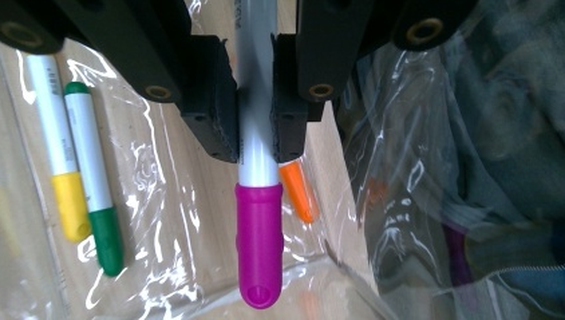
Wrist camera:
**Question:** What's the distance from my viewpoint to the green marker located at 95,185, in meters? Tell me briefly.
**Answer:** 0.194 m from the camera.

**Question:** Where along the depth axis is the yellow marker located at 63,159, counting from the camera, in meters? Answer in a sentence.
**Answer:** It's roughly 0.192 m from the lens.

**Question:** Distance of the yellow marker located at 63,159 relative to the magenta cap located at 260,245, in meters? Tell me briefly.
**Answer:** ~0.165 m

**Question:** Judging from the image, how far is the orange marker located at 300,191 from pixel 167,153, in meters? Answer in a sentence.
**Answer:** The distance is about 0.101 m.

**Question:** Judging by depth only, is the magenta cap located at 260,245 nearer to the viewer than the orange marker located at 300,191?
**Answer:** Yes

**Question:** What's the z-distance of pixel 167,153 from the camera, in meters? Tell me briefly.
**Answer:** Somewhere near 0.213 m.

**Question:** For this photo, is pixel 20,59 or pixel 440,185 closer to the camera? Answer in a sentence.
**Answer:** Pixel 20,59 sits closer.

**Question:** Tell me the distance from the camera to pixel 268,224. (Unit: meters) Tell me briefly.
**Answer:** Approximately 0.106 m.

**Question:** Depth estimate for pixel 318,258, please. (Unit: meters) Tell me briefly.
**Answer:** Somewhere near 0.223 m.

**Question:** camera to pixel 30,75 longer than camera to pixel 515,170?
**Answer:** No

